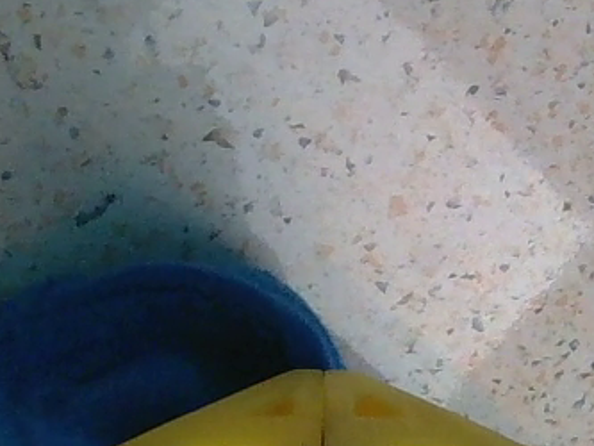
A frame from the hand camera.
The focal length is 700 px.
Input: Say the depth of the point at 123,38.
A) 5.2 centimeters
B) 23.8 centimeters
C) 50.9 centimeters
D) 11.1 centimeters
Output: D) 11.1 centimeters
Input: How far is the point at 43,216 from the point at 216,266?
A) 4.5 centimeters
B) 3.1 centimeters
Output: B) 3.1 centimeters
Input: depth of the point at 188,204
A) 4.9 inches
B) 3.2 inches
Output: A) 4.9 inches
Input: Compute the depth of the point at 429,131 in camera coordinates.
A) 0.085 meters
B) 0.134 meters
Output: B) 0.134 meters
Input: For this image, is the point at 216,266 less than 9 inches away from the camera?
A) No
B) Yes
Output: B) Yes
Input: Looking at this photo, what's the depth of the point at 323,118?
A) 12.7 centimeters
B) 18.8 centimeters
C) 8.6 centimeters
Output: A) 12.7 centimeters
